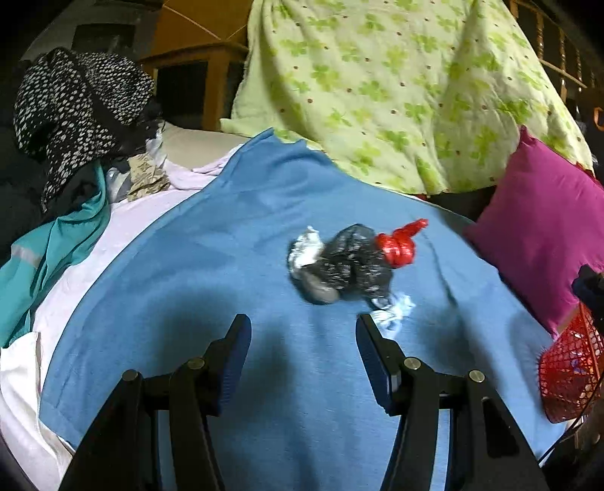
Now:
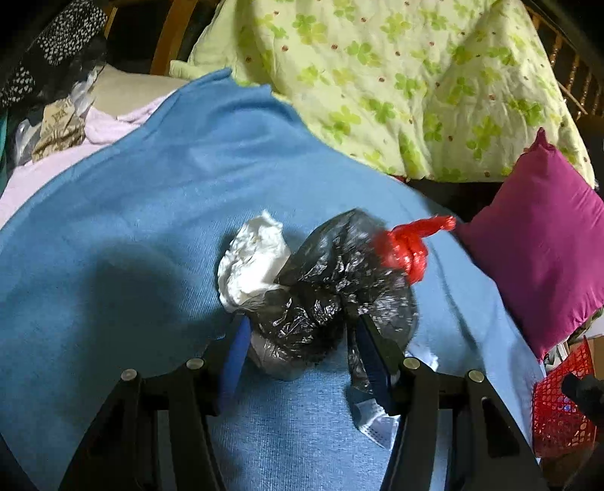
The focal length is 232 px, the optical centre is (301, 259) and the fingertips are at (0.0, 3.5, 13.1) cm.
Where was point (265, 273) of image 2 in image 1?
[313, 255]
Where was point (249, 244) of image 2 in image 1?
[304, 242]
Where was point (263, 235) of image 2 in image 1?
[310, 237]
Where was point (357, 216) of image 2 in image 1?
[359, 227]
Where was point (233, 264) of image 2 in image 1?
[297, 254]
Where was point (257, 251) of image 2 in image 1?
[308, 246]
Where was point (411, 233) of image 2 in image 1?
[400, 234]
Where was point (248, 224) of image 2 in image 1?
[302, 234]
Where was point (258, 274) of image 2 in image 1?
[309, 256]
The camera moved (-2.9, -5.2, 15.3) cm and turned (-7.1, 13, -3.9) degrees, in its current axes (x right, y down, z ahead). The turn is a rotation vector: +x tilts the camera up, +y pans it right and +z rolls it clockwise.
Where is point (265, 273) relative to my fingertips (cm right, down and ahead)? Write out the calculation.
In image 1: (313, 255)
Lens distortion: small
Corrected for the turn = (313, 255) rotated by (7.1, -13, 3.9) degrees = (261, 225)
Parallax in y = 225 - 273 = -48 px
Pixels from centre = 225 - 259 = -34 px
Depth = (focal length * move down - pixels from centre * move ahead) / parallax = (232 * (-5.2) - (-34) * 15.3) / (-48) = (-1206.4 - (-520.2)) / (-48) = -686.2 / (-48) = 14.3 cm
Right of the camera = (x - centre x) * depth / focal length = (265 - 301) * 14.3 / 232 = -2.2 cm
Down from the camera = (y - centre y) * depth / focal length = (273 - 259) * 14.3 / 232 = 0.9 cm
From the fingertips = (right, down, depth) - fingertips = (-2.2, 0.9, 14.3) - (0.0, 3.5, 13.1) = (-2.2, -2.6, 1.2) cm
If I closed now, would that point be between the fingertips? no
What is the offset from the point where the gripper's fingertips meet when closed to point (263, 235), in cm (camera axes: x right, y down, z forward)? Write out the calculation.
In image 1: (310, 237)
Lens distortion: small
Corrected for the turn = (310, 237) rotated by (7.1, -13, 3.9) degrees = (259, 206)
Parallax in y = 206 - 235 = -29 px
Pixels from centre = 206 - 259 = -53 px
Depth = (focal length * move down - pixels from centre * move ahead) / parallax = (232 * (-5.2) - (-53) * 15.3) / (-29) = (-1206.4 - (-810.9)) / (-29) = -395.5 / (-29) = 13.6 cm
Right of the camera = (x - centre x) * depth / focal length = (263 - 301) * 13.6 / 232 = -2.2 cm
Down from the camera = (y - centre y) * depth / focal length = (235 - 259) * 13.6 / 232 = -1.4 cm
From the fingertips = (right, down, depth) - fingertips = (-2.2, -1.4, 13.6) - (0.0, 3.5, 13.1) = (-2.2, -4.9, 0.5) cm
If I closed now, would that point be between the fingertips? no
